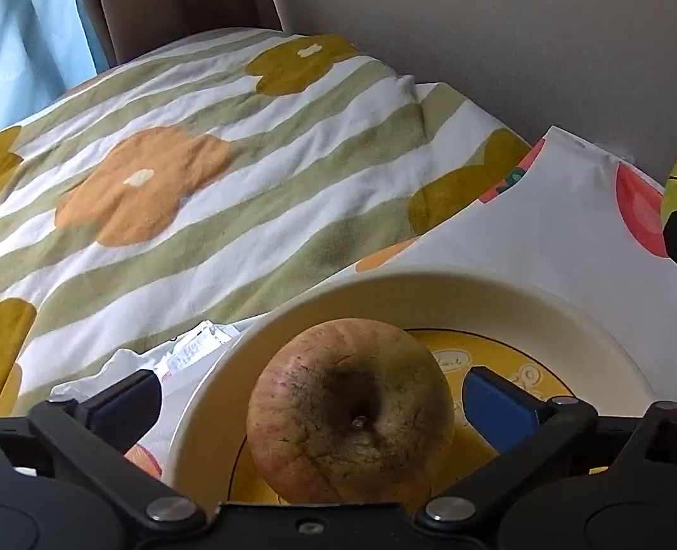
Input: How far into the scene is the point at (510, 196), counting from the camera?
Output: 29.6 centimetres
Input: Give the depth of the point at (132, 177) relative to the camera.
Output: 67.1 centimetres
Input: depth of the point at (247, 65)
Output: 89.1 centimetres
Input: Tell me how far into the scene the point at (393, 235) sits, measured from the camera.
Output: 53.1 centimetres
Input: What is the distance between the camera and the point at (622, 294)?
Output: 23.5 centimetres
